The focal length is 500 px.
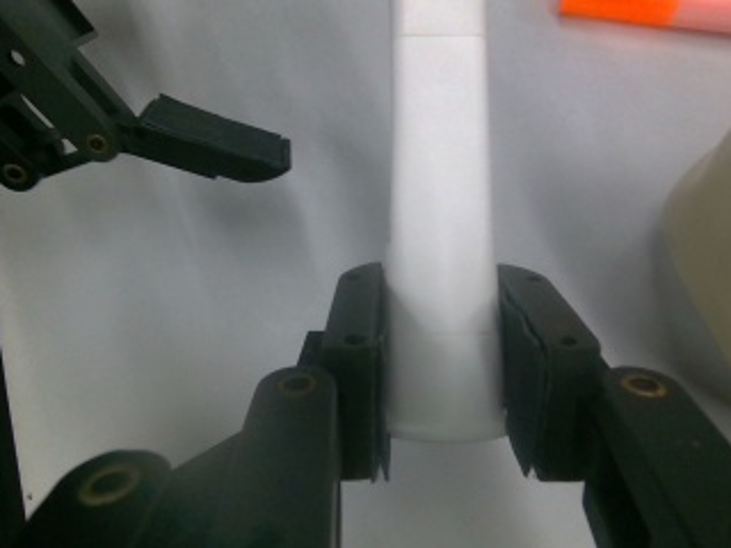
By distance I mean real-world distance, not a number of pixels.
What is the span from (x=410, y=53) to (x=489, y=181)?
25 millimetres

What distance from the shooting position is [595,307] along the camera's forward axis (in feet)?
0.508

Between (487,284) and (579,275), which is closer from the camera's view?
(487,284)

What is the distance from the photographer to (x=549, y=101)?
0.175 metres

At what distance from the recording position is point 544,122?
0.173 meters

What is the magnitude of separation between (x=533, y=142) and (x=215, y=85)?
0.406 ft

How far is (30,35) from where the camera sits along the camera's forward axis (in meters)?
0.111

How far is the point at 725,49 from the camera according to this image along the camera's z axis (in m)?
0.169

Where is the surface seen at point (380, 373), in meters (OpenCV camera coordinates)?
(0.002, 0.014, 0.071)

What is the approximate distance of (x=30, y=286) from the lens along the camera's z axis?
0.188 m

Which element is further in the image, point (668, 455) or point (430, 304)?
point (430, 304)

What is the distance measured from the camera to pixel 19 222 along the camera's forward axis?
195 mm

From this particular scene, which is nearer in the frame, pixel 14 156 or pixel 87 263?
pixel 14 156

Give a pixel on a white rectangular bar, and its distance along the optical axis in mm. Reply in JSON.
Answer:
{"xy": [439, 206], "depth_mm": 78}

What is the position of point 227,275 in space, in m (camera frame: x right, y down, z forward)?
(-0.048, 0.000, 0.177)

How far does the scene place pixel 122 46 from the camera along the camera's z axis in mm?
210

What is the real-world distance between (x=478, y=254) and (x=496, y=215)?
3.75 inches

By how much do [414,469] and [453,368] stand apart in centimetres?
8.8
